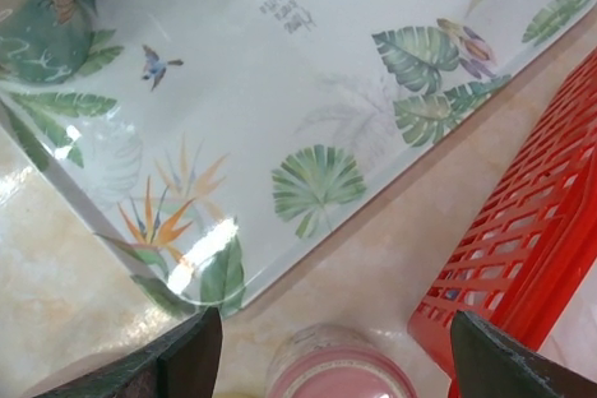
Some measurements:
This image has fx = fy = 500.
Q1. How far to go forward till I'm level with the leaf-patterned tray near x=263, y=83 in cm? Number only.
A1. 26

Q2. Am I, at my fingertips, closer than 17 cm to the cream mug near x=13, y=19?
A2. No

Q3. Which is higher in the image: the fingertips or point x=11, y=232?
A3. Point x=11, y=232

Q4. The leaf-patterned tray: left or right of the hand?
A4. left

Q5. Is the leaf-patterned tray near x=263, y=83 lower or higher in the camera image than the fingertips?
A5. Higher

